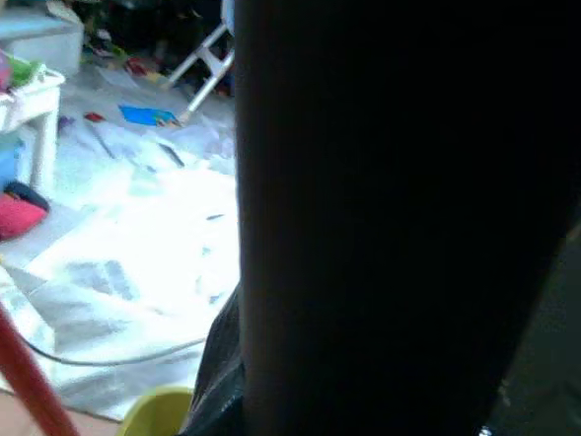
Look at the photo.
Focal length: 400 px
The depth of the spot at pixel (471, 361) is 6.5 centimeters.
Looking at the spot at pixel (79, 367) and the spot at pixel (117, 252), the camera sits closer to the spot at pixel (79, 367).
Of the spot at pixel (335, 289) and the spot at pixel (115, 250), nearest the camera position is the spot at pixel (335, 289).
